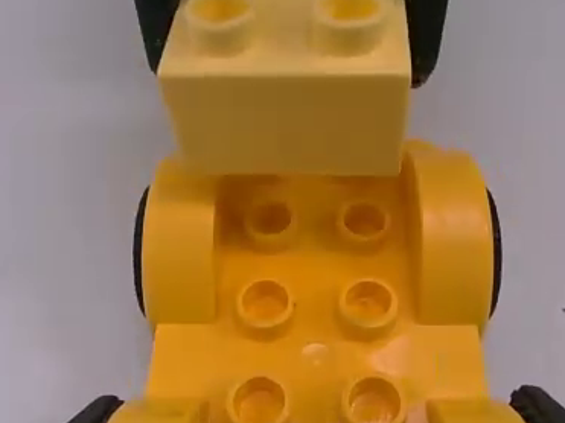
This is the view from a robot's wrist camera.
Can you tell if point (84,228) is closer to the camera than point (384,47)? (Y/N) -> N.
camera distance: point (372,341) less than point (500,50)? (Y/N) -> Y.
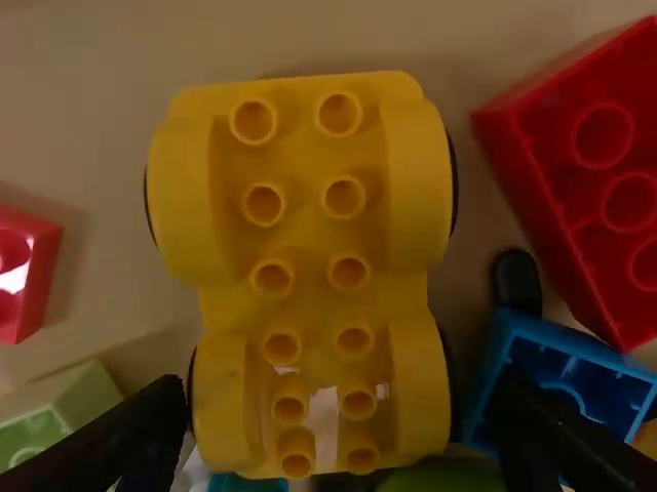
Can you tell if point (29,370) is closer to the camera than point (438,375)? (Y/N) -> N.
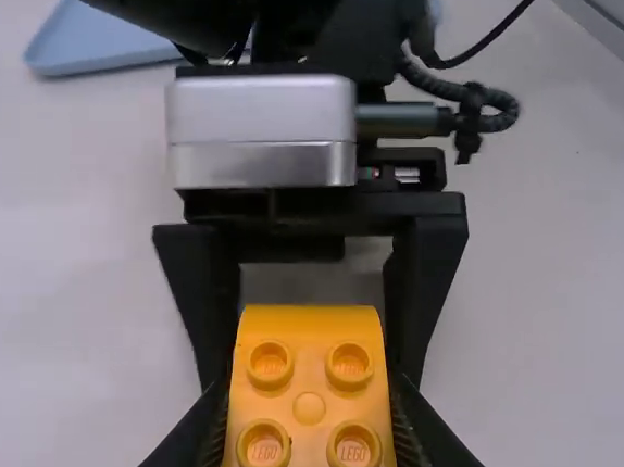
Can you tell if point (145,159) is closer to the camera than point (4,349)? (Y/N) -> N.
